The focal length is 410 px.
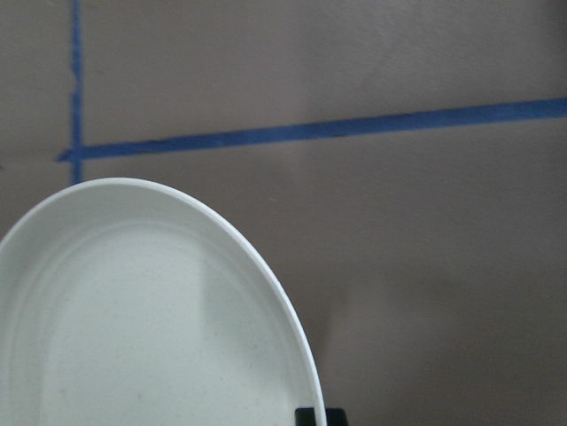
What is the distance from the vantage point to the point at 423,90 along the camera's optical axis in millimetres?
242

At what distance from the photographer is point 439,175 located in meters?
0.237

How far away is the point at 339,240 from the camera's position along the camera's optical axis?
0.250 m

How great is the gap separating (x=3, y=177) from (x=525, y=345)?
1.300 feet

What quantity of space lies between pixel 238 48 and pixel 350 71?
0.261 ft

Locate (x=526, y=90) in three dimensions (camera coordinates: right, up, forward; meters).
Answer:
(0.134, 0.067, 0.226)

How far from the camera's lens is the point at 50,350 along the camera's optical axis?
8.37 inches

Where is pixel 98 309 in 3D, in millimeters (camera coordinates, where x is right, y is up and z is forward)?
(-92, -48, 203)

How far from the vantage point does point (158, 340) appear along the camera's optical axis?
0.617 ft

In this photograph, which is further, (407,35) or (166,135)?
(166,135)

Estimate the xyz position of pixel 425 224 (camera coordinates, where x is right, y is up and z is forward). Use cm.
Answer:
(8.2, -0.7, 23.7)

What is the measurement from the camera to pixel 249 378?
17.1cm

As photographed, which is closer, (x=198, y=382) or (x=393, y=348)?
(x=198, y=382)

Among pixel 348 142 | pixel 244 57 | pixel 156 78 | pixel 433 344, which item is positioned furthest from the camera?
pixel 156 78

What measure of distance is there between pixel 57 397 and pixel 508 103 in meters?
0.289

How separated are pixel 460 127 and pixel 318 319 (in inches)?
5.47

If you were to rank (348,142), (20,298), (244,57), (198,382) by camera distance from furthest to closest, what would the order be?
(244,57) > (348,142) > (20,298) > (198,382)

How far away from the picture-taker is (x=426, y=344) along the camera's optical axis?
23.2 centimetres

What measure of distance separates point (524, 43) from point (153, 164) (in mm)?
245

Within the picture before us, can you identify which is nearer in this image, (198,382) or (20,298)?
(198,382)

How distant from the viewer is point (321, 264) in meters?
0.251

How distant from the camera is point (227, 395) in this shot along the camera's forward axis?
173 millimetres

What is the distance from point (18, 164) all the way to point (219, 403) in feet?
0.918
